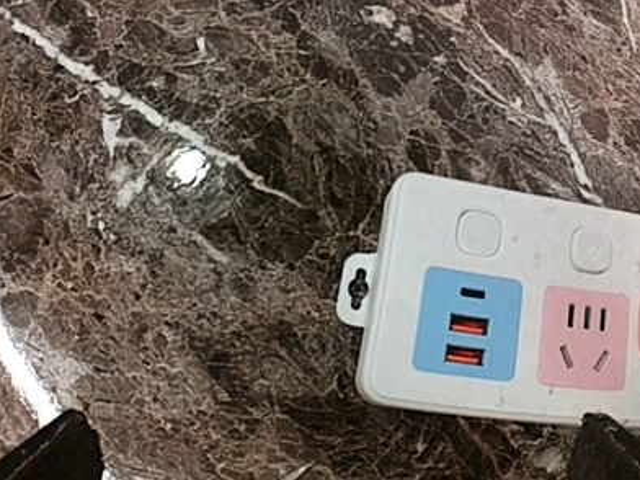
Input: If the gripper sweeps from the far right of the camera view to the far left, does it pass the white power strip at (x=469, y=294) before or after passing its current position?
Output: before
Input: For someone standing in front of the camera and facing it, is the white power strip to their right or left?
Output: left
